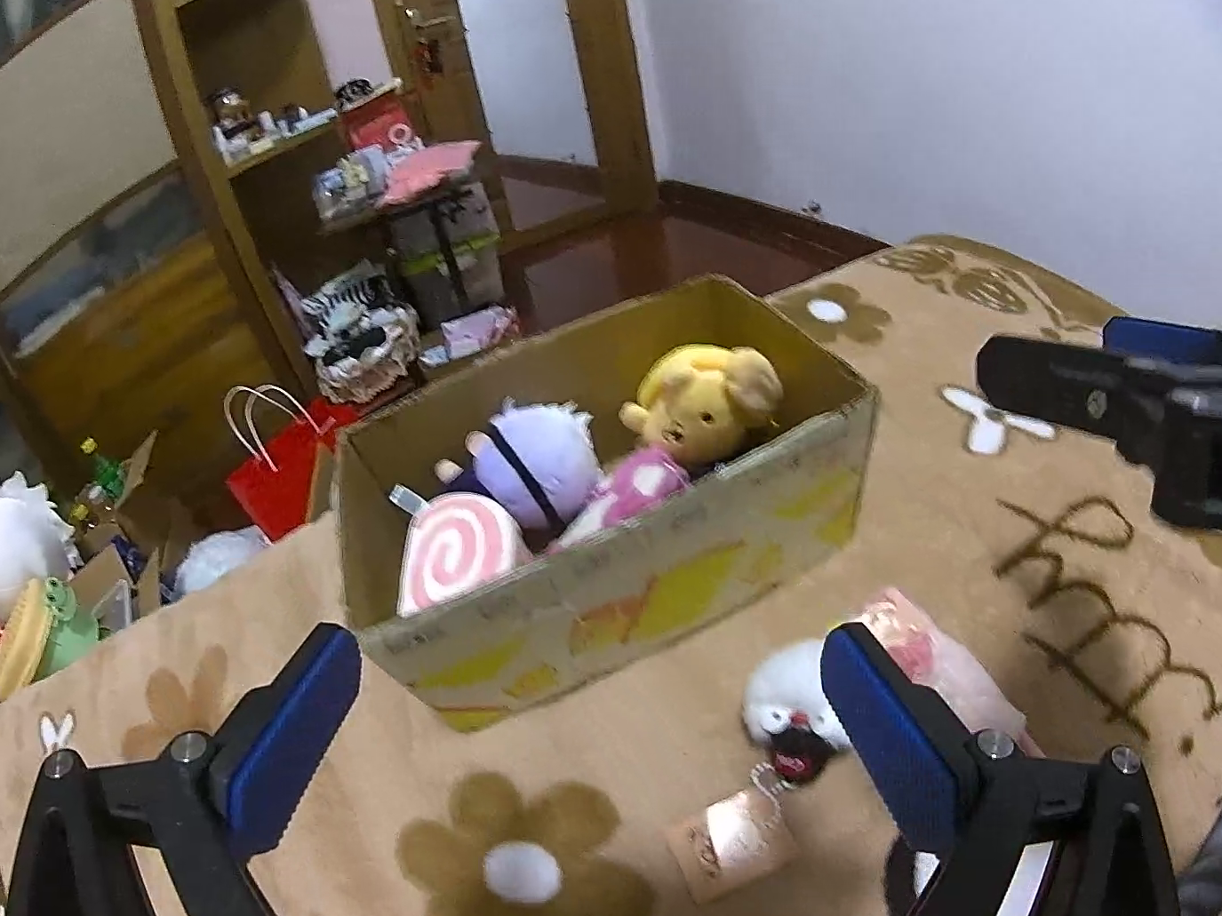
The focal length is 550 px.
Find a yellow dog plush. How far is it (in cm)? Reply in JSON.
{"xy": [699, 401], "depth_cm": 28.8}
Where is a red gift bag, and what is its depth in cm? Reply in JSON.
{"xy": [270, 485], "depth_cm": 72.2}
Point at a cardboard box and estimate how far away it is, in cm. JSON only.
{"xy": [606, 601], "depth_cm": 22.3}
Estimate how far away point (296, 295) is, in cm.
114.8
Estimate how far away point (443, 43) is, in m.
1.314
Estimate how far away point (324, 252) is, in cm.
122.5
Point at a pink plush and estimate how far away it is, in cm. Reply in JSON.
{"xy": [428, 168], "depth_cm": 93.7}
